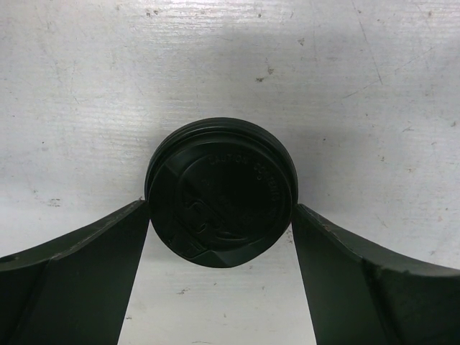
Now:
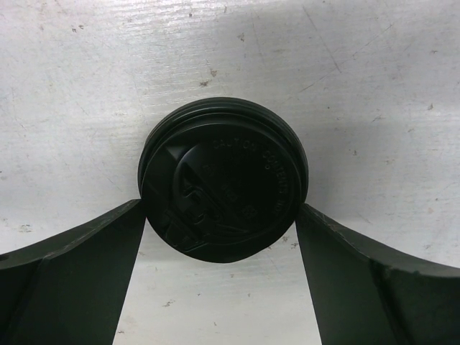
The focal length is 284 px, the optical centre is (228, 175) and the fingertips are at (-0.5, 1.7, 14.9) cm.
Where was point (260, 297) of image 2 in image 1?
[273, 290]
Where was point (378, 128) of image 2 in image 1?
[406, 138]
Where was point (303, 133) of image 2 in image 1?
[341, 136]
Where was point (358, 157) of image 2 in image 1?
[385, 163]
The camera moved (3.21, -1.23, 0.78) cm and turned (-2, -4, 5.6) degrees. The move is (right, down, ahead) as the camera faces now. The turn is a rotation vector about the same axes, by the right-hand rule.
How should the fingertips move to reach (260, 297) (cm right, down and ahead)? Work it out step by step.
Match in image 1: (273, 290)
Lens distortion: small
Without the rotation = (273, 290) rotated by (2, 4, -5.6) degrees = (303, 274)
Disparity in x = 303 - 260 = 43 px
Pixels from centre = 303 - 228 = 75 px
Depth = (focal length * move right - pixels from centre * move ahead) / disparity = (284 * 3.21 - 75 * 0.78) / 43 = (911.64 - 58.5) / 43 = 853.14 / 43 = 19.8 cm
Right of the camera = (x - centre x) * depth / focal length = (260 - 228) * 19.8 / 284 = 2.2 cm
Down from the camera = (y - centre y) * depth / focal length = (297 - 175) * 19.8 / 284 = 8.5 cm
From the fingertips = (right, down, depth) - fingertips = (2.2, 8.5, 19.8) - (-0.5, 1.7, 14.9) = (2.7, 6.8, 4.9) cm
If I closed now, would that point be between the fingertips? no
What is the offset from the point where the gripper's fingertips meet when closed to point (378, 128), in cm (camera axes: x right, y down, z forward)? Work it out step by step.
Match in image 1: (406, 138)
Lens distortion: small
Without the rotation = (406, 138) rotated by (2, 4, -5.6) degrees = (431, 107)
Disparity in x = 431 - 378 = 53 px
Pixels from centre = 431 - 228 = 203 px
Depth = (focal length * move right - pixels from centre * move ahead) / disparity = (284 * 3.21 - 203 * 0.78) / 53 = (911.64 - 158.34) / 53 = 753.3 / 53 = 14.2 cm
Right of the camera = (x - centre x) * depth / focal length = (378 - 228) * 14.2 / 284 = 7.5 cm
Down from the camera = (y - centre y) * depth / focal length = (128 - 175) * 14.2 / 284 = -2.4 cm
From the fingertips = (right, down, depth) - fingertips = (7.5, -2.4, 14.2) - (-0.5, 1.7, 14.9) = (8.0, -4.1, -0.7) cm
If I closed now, would that point be between the fingertips? no
